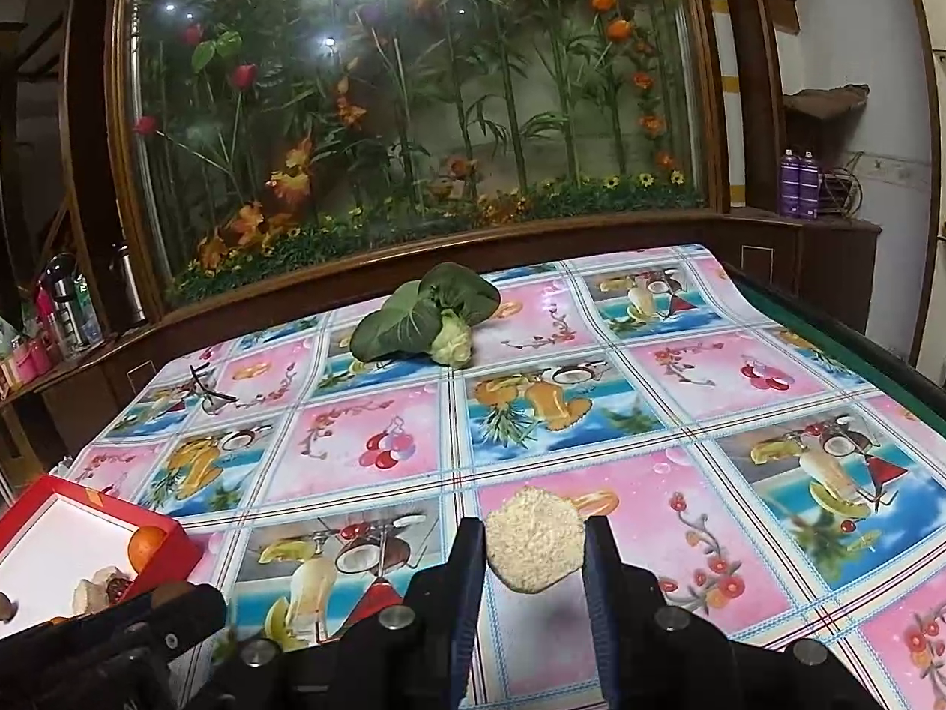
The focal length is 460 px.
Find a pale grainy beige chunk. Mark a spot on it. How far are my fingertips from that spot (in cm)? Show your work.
Where the fingertips would meet: at (533, 542), depth ≈ 12.9 cm
Pale grainy beige chunk: at (537, 531), depth ≈ 12.5 cm
Forward = object depth − fingertip depth = 12.5 − 12.9 = -0.4 cm
Right of the fingertips ≈ 0.1 cm
Down from the fingertips ≈ -0.4 cm
Total distance = √(forward² + right² + down²) = √((-0.4)² + 0.1² + (-0.4)²) = 0.6 cm
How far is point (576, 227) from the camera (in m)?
1.124
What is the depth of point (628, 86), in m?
1.053
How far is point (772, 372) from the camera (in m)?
0.322
